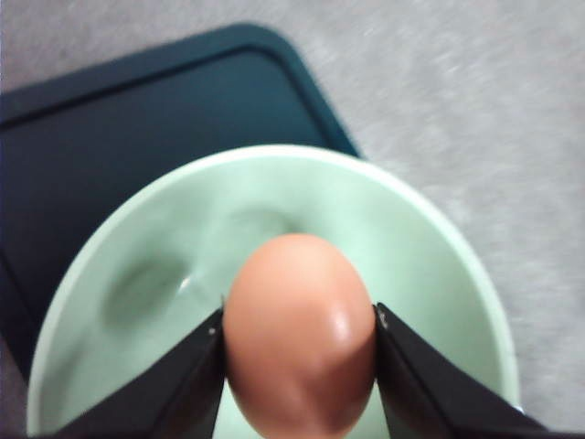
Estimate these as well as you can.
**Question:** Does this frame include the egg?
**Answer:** yes

